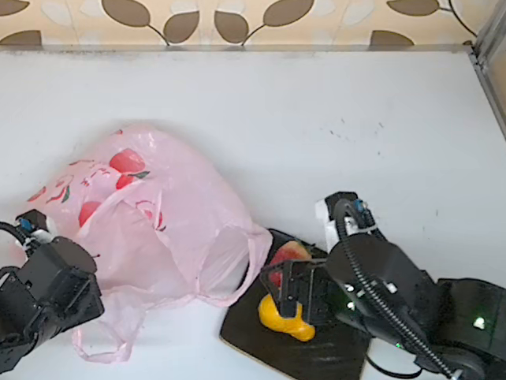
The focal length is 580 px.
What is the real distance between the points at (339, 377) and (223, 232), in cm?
25.2
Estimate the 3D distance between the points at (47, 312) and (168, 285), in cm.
28.8
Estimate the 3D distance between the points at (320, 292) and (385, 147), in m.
0.513
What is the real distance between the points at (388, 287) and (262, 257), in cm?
27.3
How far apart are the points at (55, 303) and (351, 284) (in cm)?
28.7
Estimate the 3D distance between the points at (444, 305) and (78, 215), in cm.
48.5
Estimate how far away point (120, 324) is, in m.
0.731
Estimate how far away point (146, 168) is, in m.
0.933
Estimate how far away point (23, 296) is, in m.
0.566
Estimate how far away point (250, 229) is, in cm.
82.3
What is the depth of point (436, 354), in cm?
51.1
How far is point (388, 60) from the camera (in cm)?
122.9
